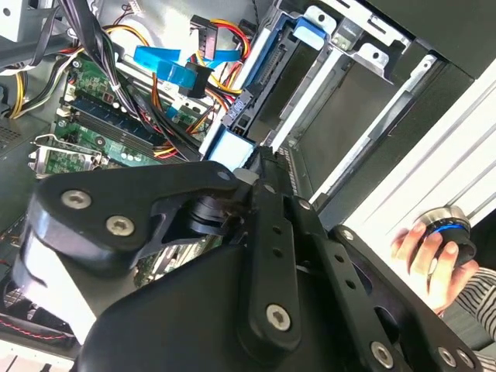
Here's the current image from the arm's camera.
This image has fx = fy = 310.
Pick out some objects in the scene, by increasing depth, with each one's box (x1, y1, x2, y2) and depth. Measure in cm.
blue plastic clip: [294, 17, 326, 50], 15.6 cm
black cable bundle: [59, 0, 200, 161], 22.6 cm
yellow red wire: [9, 73, 24, 118], 31.2 cm
black cable bundle: [22, 57, 68, 110], 31.7 cm

